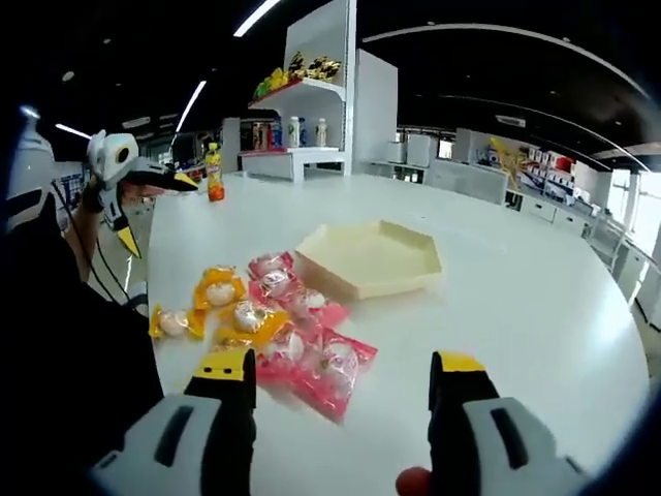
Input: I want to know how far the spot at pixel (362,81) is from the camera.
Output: 2.31 metres
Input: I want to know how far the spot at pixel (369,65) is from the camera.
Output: 2.28 metres
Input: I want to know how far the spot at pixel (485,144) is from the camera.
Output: 5.03 metres
